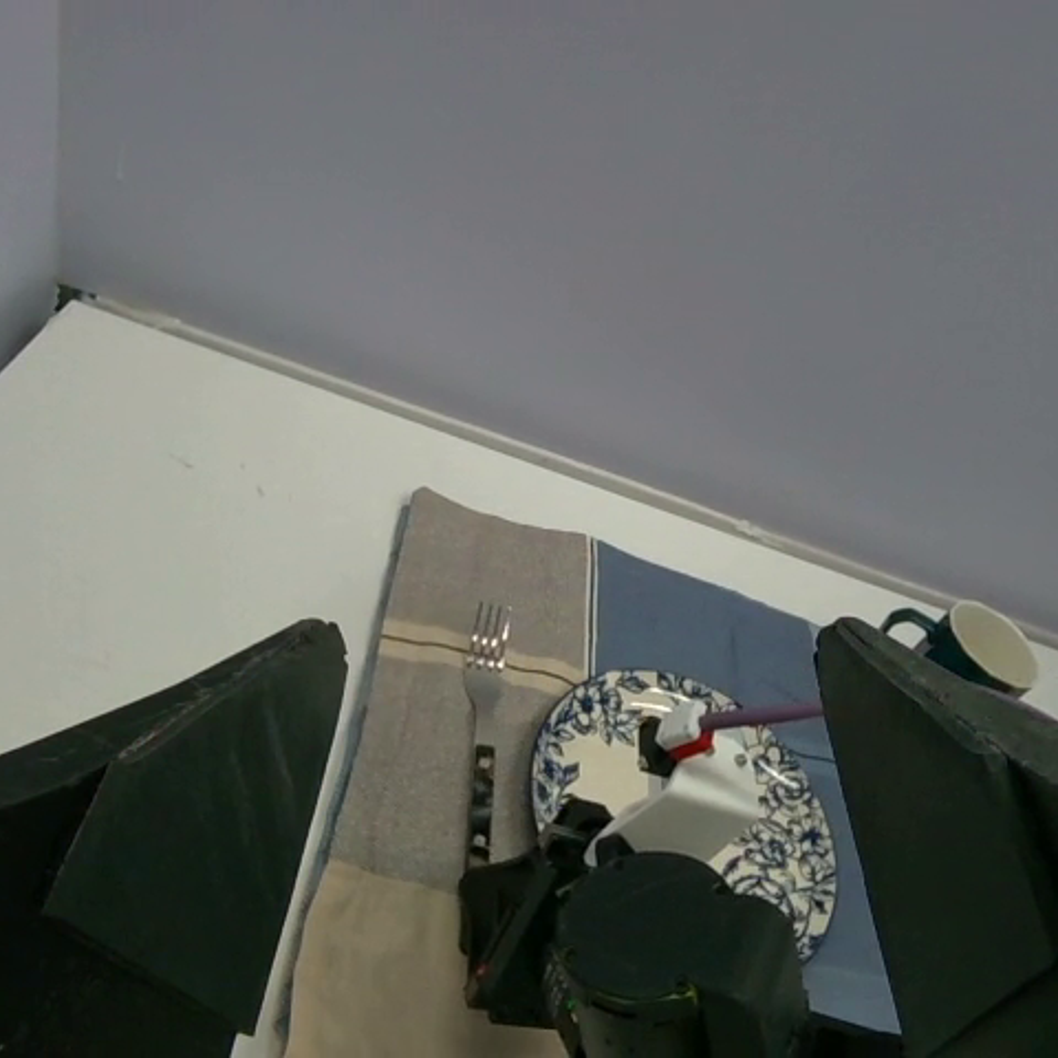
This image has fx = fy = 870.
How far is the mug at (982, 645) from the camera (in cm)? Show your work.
Actual span: about 10.7 cm
Edges: (909, 608), (1037, 673)
Span in the image = sqrt((1037 - 909)^2 + (673 - 608)^2) = 144 px
Distance = focal length * actual span / span in the image = 870 * 10.7 / 144 = 64.6 cm
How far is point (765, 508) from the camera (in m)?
0.83
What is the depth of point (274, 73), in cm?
57.1
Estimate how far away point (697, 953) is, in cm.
25.2
